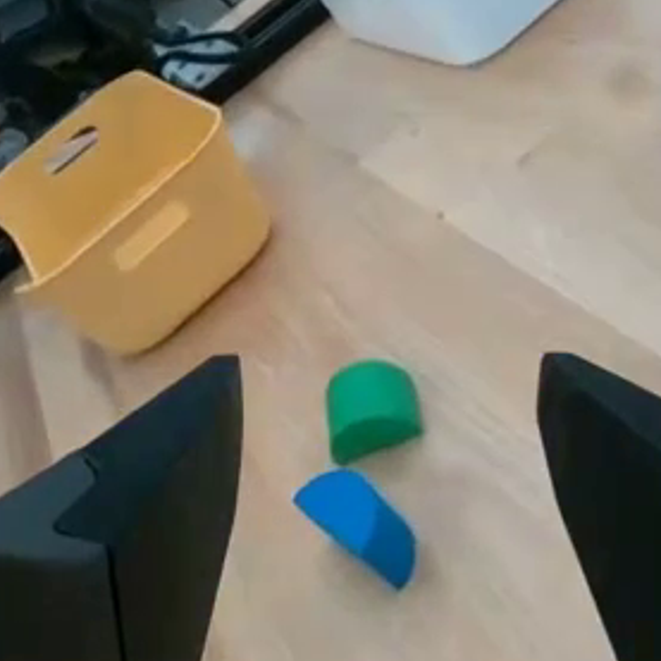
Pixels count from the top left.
Is the green block at pixel (371, 392) narrow enough to fit in a gripper that opens to 20 mm?
=> No.
Is the gripper opening of 40 mm wide enough to fit around the blue block at pixel (340, 499)?
=> Yes.
Regarding the picture, is the blue block at pixel (340, 499) down or up from the green block at pixel (371, 392)?
=> Down.
